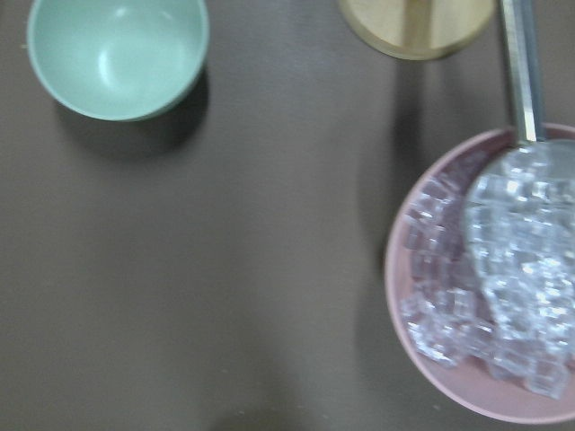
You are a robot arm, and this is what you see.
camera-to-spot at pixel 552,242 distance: 11.2 inches
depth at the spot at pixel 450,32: 14.5 inches
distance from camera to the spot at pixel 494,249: 11.2 inches
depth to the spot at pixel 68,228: 14.4 inches
